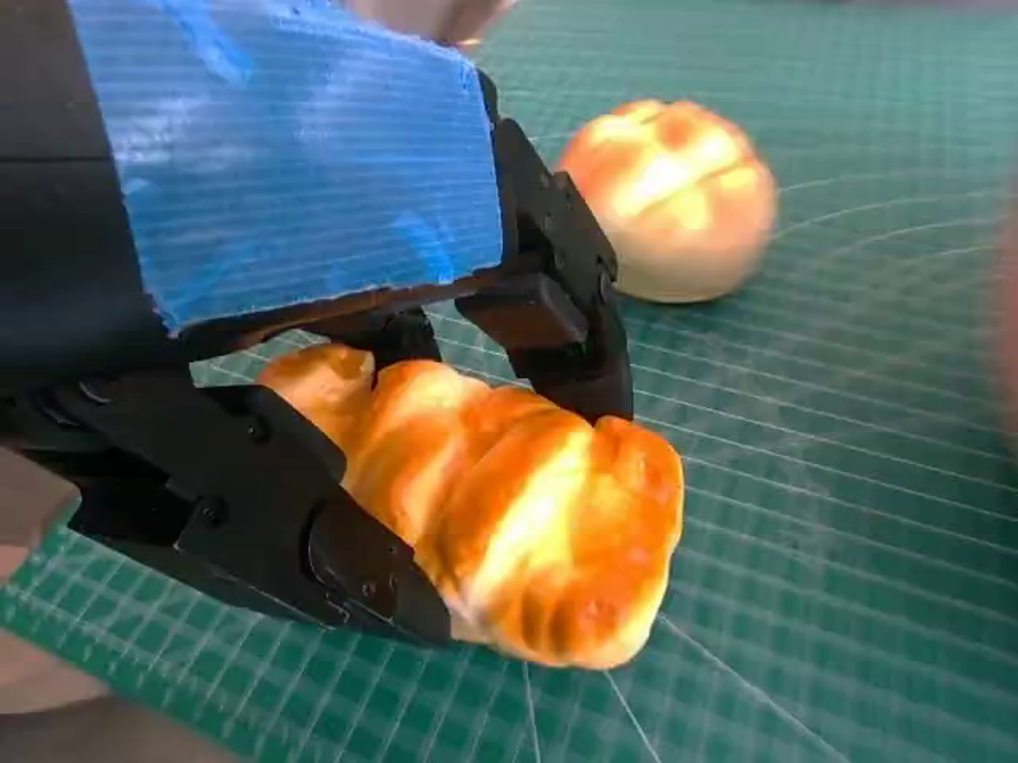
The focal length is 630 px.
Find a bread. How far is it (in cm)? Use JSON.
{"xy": [673, 182], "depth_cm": 18.8}
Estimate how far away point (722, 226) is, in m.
0.19
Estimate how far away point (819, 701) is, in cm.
14.2
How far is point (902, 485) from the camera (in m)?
0.17
